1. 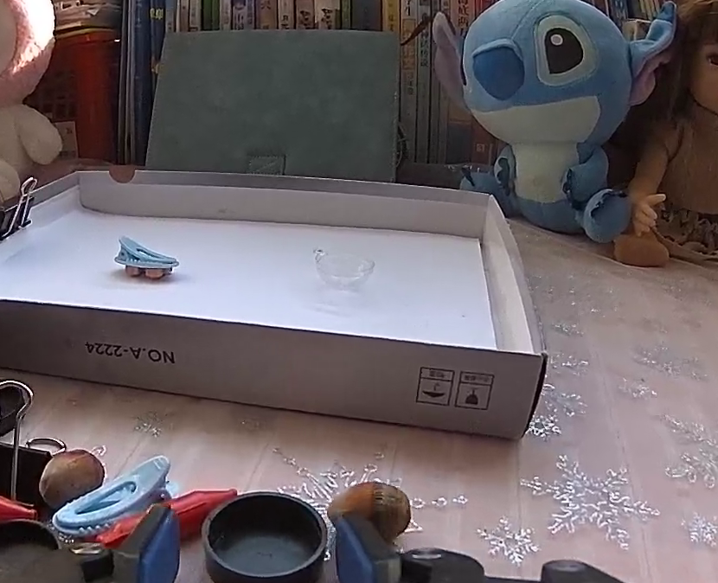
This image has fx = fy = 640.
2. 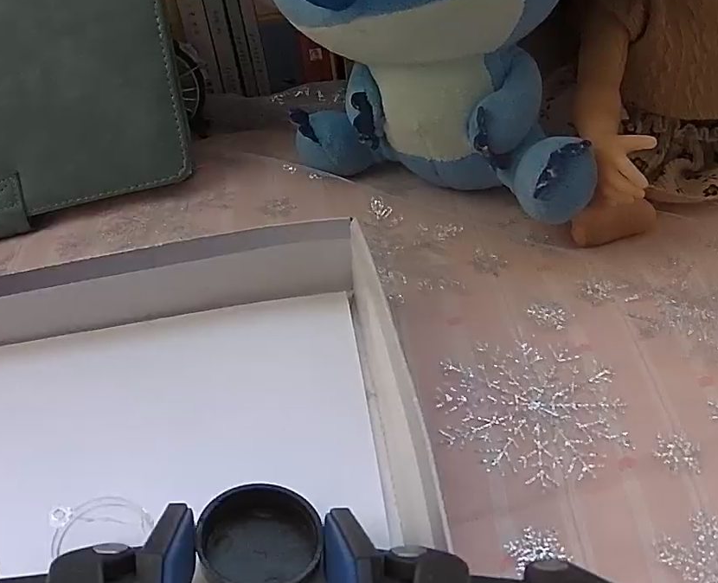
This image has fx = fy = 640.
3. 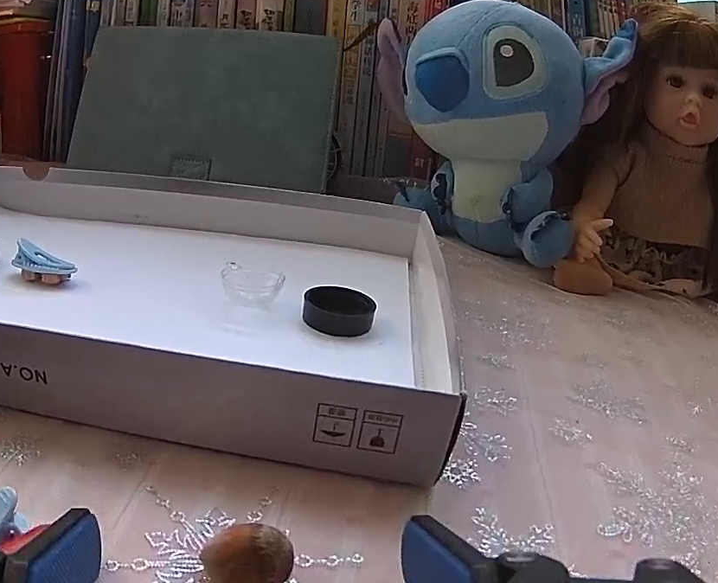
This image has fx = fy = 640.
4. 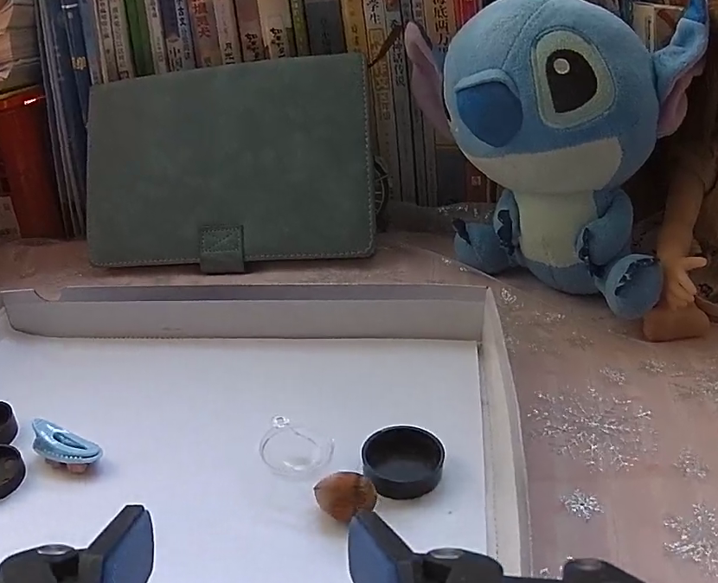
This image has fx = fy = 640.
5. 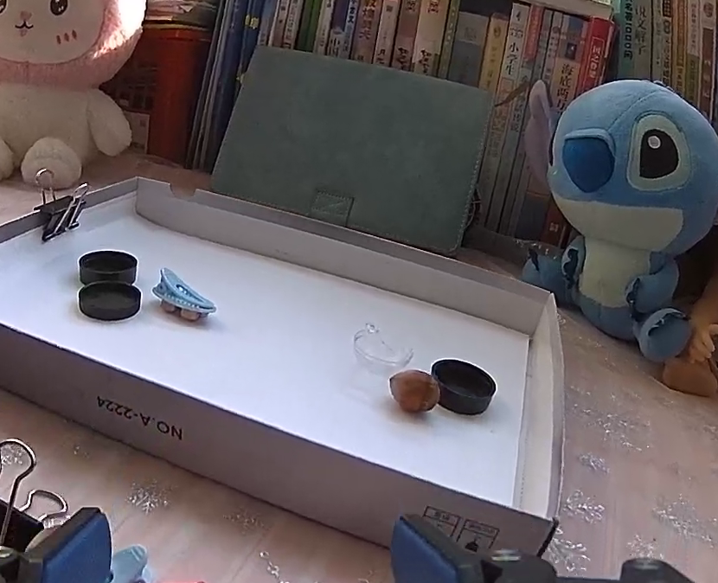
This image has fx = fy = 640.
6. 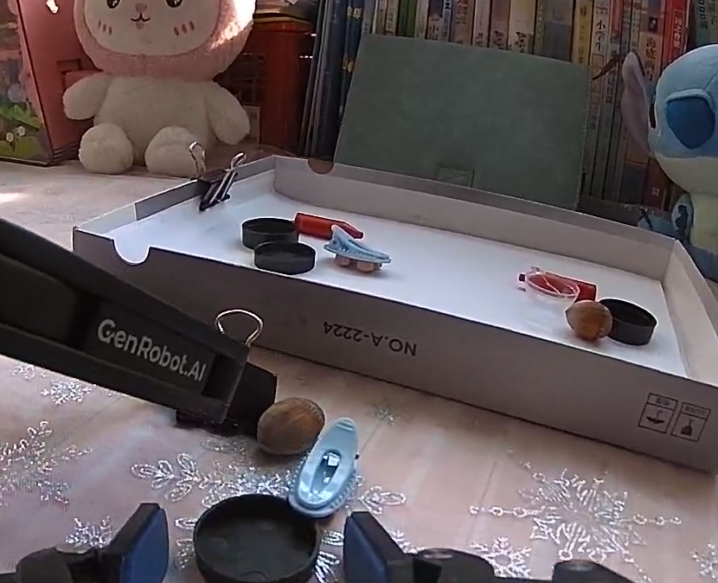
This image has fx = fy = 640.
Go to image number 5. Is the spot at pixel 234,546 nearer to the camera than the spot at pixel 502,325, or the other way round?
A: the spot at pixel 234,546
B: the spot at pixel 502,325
A
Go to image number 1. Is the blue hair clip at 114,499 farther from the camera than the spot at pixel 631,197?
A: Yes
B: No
B
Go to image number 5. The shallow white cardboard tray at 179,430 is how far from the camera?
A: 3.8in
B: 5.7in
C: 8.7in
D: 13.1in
C
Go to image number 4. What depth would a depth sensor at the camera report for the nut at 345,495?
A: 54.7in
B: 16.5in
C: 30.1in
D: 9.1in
D
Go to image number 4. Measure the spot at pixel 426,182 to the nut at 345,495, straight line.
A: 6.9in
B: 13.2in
B
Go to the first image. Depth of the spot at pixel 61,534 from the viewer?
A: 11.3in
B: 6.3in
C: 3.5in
B
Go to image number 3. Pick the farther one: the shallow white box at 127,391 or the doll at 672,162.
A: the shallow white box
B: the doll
B
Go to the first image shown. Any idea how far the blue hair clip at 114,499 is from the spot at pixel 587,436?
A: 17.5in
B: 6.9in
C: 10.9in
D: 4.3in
B
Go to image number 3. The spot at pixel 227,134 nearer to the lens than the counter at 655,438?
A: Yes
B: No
B
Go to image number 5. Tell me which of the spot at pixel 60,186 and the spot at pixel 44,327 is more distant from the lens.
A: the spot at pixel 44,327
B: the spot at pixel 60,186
B
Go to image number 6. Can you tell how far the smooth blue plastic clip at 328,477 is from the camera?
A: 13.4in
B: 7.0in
B
